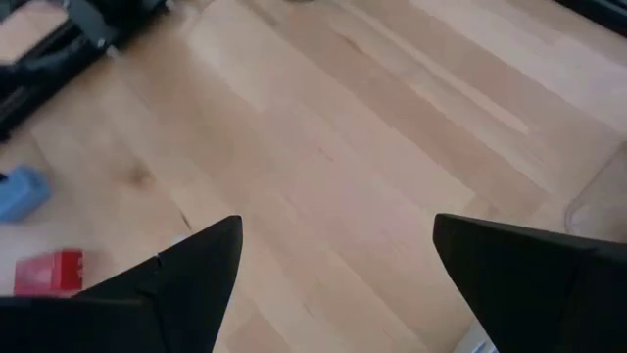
What's the lateral misalignment of the blue block @ (x=24, y=191) relative to the jaws, in centimetres? Roughly is fine. Positive means right.
-35
I need the approach-axis distance from the fingertips to the blue block @ (x=24, y=191). [centimetres] Roughly is fine.
25
